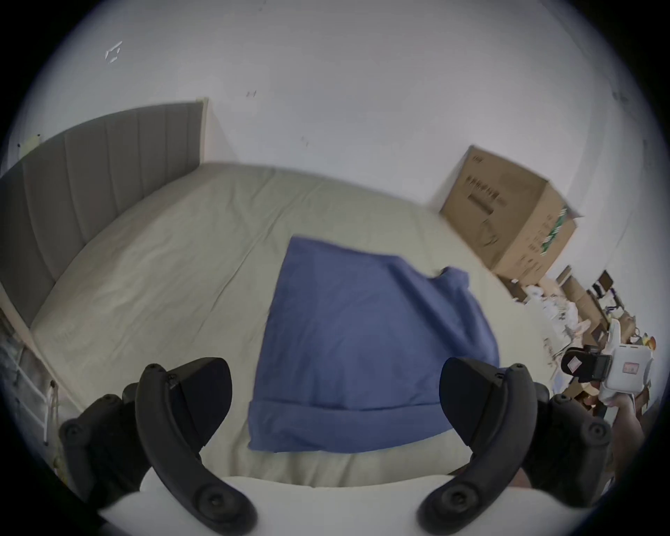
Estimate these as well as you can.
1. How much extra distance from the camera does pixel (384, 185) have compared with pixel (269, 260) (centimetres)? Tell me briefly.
The difference in camera distance, pixel (384, 185) minus pixel (269, 260), is 66.0 cm.
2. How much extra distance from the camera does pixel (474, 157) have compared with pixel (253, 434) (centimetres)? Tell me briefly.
The difference in camera distance, pixel (474, 157) minus pixel (253, 434), is 68.9 cm.
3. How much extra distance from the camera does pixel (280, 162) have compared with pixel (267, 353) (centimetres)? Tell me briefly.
The difference in camera distance, pixel (280, 162) minus pixel (267, 353), is 69.2 cm.
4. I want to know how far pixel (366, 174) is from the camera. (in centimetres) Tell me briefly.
The camera sees pixel (366, 174) at a depth of 102.7 cm.
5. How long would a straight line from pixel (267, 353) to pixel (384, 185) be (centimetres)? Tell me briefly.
Measured point to point, pixel (267, 353) and pixel (384, 185) are 108.3 cm apart.
